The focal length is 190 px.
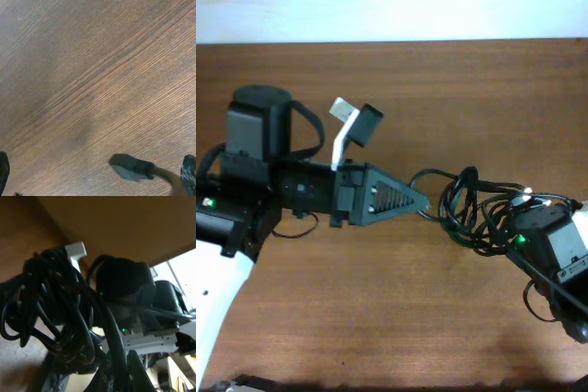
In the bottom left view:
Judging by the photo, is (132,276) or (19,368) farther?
(19,368)

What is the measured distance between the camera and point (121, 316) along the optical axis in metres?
0.255

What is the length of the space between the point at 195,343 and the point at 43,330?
1.361ft

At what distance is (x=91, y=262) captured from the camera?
0.975m

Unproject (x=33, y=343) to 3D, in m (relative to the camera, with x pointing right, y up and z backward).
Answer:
(-0.171, -0.133, -0.538)

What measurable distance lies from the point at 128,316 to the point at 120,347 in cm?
17.3

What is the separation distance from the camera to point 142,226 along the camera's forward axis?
0.800m

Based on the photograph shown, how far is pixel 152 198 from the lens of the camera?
0.727 m

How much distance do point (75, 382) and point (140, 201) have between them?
712 millimetres

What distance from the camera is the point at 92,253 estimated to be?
3.087 ft

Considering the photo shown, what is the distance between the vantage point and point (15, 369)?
46.8 centimetres

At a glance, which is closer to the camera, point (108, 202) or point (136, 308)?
point (136, 308)

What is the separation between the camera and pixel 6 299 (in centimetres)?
26.1

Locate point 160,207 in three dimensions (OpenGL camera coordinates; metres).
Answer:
(0.255, 0.355, -0.735)

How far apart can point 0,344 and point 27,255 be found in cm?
31.3

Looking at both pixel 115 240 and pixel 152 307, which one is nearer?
pixel 152 307

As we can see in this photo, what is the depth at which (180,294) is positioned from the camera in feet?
1.031

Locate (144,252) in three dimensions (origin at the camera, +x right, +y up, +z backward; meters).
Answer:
(0.219, 0.196, -0.863)

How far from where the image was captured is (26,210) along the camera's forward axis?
75.4cm

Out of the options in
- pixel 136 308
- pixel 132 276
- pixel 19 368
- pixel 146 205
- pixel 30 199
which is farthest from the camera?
pixel 30 199

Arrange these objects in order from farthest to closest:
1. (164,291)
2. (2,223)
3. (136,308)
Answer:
1. (2,223)
2. (164,291)
3. (136,308)

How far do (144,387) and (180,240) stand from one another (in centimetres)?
84.7

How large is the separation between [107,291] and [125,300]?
0.078 ft
